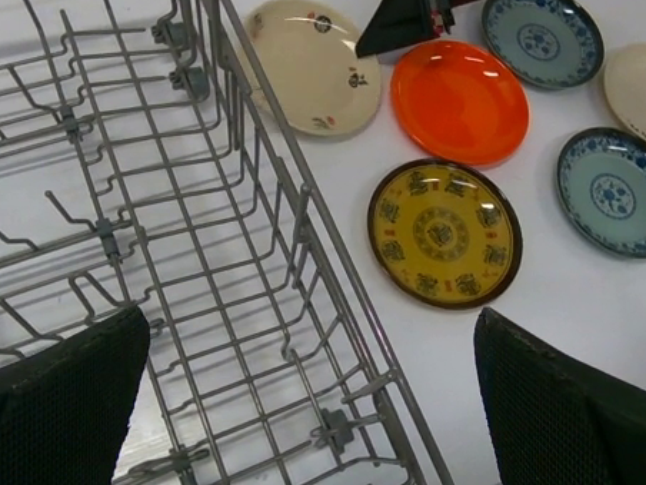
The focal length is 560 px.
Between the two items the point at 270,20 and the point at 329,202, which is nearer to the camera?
the point at 329,202

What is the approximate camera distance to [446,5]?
52.1 centimetres

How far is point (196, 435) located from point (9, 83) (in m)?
0.357

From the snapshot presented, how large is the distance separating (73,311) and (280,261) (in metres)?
0.173

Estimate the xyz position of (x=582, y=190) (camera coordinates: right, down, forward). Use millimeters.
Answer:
(268, -53, 576)

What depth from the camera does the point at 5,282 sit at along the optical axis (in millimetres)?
444

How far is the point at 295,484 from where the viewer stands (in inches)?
16.79

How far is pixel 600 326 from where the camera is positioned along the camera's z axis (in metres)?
0.525

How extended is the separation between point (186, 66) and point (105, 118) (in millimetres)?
88

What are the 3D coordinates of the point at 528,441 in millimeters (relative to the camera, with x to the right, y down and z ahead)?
(39, 37, 104)

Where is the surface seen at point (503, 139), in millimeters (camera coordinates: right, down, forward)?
(186, -106, 577)

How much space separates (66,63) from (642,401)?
0.564 m

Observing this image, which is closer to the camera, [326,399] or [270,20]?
[326,399]

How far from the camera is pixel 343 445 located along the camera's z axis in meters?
0.421

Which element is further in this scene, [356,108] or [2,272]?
[356,108]

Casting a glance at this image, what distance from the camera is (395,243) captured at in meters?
0.515

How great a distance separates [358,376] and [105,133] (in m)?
0.286

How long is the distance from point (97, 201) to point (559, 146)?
1.527 feet

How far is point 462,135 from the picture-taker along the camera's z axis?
576 millimetres

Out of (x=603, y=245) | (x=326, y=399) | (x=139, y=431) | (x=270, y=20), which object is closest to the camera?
(x=139, y=431)

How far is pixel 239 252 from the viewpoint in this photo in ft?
1.611

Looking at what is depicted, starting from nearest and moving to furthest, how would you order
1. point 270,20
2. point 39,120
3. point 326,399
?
point 326,399
point 39,120
point 270,20

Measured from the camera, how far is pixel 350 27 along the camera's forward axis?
0.604 m
